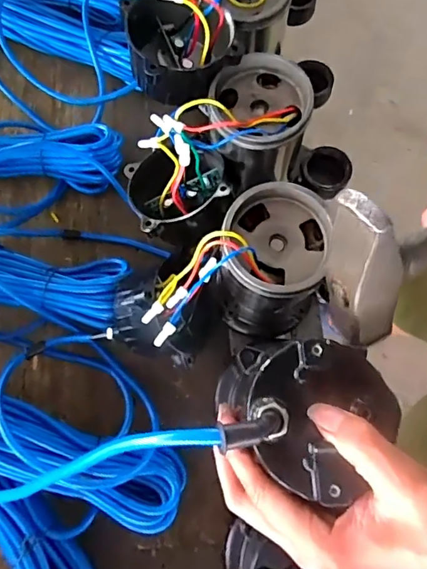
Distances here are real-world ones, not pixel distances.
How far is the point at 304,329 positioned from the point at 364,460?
27.1 centimetres

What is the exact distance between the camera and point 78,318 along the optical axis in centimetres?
49.3

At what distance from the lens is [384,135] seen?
5.269ft

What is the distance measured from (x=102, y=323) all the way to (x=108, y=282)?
0.136 feet

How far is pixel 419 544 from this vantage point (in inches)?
10.74

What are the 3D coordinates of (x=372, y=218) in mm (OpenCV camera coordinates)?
(78, -34, 236)

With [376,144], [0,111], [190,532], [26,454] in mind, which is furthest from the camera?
[376,144]

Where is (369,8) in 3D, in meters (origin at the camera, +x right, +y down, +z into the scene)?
(0.635, -1.127, 1.830)

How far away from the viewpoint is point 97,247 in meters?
0.561

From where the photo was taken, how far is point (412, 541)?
0.273 m

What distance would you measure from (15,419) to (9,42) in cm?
48.5

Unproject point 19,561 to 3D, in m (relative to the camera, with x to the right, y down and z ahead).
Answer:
(-0.167, 0.232, 0.439)

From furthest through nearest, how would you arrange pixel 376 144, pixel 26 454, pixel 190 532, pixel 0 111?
pixel 376 144, pixel 0 111, pixel 190 532, pixel 26 454

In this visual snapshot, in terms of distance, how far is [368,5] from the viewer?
1.819 m

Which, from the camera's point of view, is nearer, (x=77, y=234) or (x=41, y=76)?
(x=77, y=234)

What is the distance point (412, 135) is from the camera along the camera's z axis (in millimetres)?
1606

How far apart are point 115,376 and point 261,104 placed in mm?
311

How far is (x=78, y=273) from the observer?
0.511 m

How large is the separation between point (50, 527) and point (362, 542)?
30.5 cm

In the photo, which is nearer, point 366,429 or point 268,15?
point 366,429

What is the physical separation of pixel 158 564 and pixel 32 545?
0.403ft

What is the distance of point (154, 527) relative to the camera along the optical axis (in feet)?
1.474
